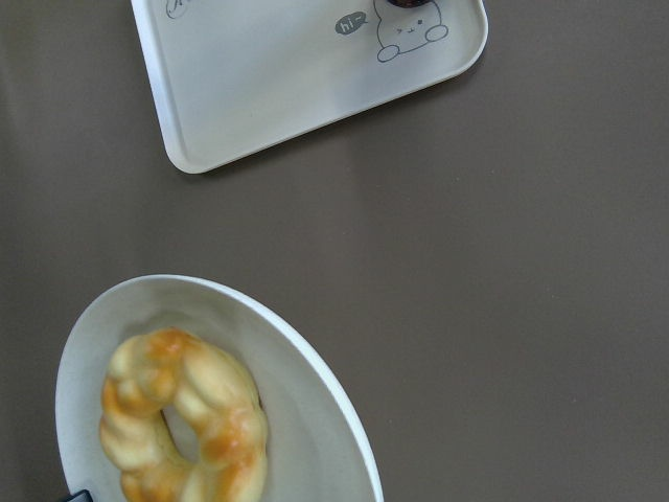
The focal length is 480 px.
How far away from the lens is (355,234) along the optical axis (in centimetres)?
41.5

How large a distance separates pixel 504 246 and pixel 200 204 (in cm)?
28.1

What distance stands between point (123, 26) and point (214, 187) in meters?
0.200

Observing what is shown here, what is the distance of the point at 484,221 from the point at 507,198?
24 millimetres

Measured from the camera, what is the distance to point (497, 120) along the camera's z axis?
14.71 inches

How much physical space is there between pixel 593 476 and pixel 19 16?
72.5 cm

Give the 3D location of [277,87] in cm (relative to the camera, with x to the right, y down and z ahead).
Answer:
(-5.2, -14.6, 43.5)

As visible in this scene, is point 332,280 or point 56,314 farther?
point 56,314

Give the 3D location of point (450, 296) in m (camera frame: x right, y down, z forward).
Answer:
(0.092, 0.038, 0.389)

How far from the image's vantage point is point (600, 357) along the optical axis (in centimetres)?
35.3

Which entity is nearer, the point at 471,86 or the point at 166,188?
the point at 471,86

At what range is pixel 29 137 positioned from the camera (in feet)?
1.782

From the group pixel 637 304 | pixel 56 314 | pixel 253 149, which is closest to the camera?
pixel 637 304

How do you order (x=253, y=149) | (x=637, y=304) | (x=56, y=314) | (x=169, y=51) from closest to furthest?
(x=637, y=304) → (x=253, y=149) → (x=169, y=51) → (x=56, y=314)

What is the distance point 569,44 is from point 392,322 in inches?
9.89

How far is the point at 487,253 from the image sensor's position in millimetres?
378

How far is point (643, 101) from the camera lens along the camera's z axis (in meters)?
0.340

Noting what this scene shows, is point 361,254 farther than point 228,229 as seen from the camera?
No

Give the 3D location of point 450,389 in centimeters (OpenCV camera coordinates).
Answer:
(9.2, 11.3, 39.0)

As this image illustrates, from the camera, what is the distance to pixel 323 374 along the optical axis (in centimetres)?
20.8

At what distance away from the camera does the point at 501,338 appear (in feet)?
1.234

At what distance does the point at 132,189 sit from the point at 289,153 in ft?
0.589

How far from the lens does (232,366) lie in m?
0.232
